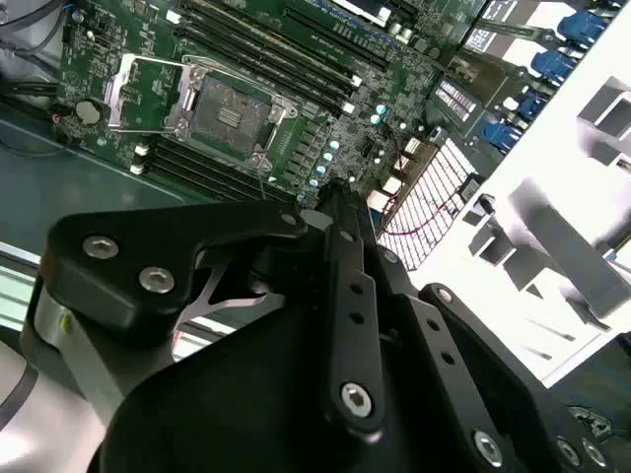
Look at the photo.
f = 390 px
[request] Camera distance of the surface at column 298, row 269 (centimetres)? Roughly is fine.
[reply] About 11 cm from the camera.
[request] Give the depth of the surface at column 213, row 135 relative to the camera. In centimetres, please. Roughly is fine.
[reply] I'd say 35 cm.
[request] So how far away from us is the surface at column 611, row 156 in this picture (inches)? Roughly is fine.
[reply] About 13 in from the camera.
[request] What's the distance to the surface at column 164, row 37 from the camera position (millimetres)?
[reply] Its depth is about 310 mm.
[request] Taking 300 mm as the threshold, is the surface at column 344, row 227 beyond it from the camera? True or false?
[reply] false
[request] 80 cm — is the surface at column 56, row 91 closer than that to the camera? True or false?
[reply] true
